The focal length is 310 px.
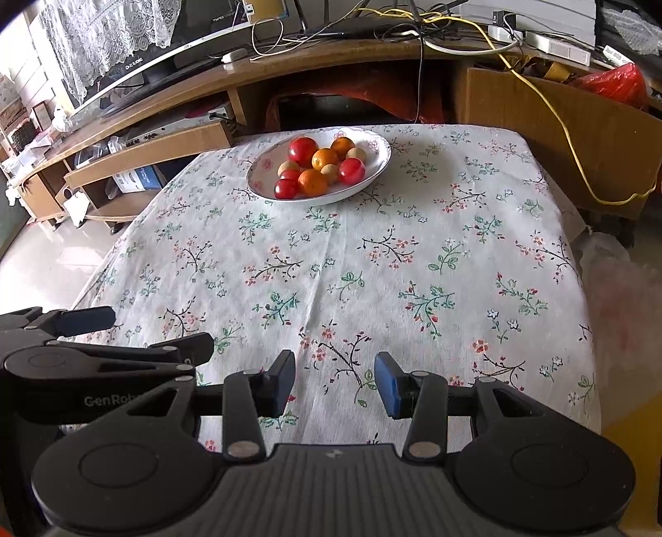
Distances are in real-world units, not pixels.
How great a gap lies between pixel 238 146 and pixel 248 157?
0.064 meters

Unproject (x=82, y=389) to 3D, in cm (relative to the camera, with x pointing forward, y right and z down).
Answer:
(8.2, -9.4, 3.8)

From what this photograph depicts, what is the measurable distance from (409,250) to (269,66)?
15.44 inches

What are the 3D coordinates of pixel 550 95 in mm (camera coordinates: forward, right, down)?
(315, 333, -296)

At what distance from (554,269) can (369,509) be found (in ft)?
0.908

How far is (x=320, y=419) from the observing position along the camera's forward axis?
0.677 ft

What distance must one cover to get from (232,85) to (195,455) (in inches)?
22.91

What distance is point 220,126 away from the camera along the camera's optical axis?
0.476m

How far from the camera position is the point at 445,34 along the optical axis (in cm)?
38.4

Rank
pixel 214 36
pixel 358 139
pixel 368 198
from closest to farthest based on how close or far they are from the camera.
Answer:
pixel 368 198
pixel 358 139
pixel 214 36

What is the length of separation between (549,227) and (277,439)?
1.032 feet

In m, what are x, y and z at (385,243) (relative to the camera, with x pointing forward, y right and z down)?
(0.298, 0.050, -0.043)

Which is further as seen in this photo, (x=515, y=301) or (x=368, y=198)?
(x=368, y=198)

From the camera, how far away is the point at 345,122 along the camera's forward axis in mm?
540

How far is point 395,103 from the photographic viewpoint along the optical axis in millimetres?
494

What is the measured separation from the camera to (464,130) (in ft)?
1.325

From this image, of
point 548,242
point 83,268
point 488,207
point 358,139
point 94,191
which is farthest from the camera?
point 83,268

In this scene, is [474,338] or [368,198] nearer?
[474,338]

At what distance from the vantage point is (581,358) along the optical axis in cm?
17.5

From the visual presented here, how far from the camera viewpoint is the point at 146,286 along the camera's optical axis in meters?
0.319

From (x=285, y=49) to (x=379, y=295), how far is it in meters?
0.550

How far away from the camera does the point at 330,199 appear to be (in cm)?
31.8

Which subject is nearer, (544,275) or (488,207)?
(544,275)
